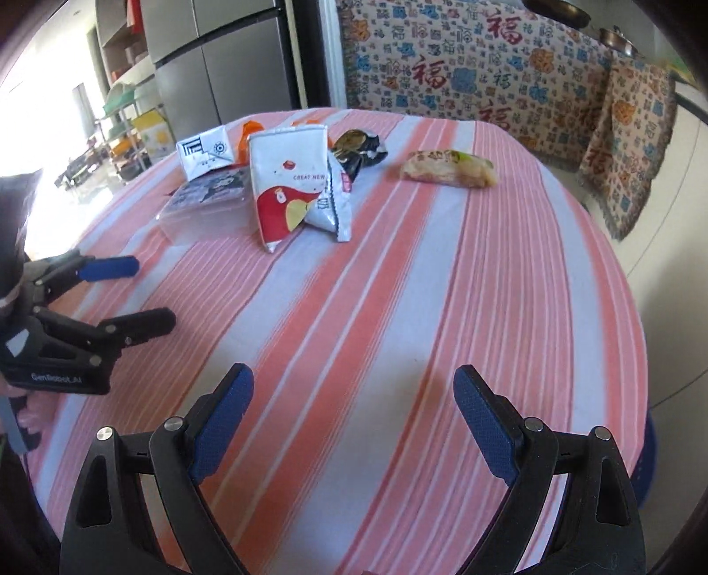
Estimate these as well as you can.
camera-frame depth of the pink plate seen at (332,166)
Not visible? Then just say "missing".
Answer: missing
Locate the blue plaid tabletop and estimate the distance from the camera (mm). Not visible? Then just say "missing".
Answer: missing
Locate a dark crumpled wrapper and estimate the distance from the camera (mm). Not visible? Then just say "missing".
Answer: (359,148), 227 mm
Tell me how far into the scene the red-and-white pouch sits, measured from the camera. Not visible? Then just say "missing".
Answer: 163 mm
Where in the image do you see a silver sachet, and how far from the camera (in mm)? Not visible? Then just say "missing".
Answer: (334,208), 181 mm
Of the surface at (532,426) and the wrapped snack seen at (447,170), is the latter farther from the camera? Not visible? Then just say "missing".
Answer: yes
